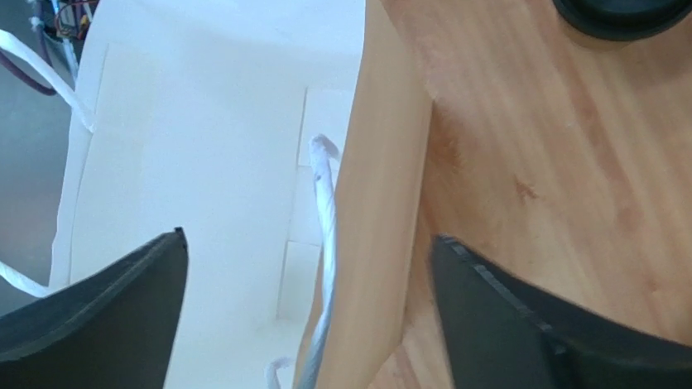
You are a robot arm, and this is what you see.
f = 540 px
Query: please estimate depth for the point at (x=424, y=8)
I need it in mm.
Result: Looks like 448 mm.
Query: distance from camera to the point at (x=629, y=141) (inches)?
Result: Estimated at 16 in.
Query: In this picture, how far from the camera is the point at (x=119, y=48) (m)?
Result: 0.22 m or so.
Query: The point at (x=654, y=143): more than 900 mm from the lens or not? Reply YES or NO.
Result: NO
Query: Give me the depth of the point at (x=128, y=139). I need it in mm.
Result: It's 242 mm away.
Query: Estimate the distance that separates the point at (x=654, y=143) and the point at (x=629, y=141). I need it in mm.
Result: They're about 16 mm apart.
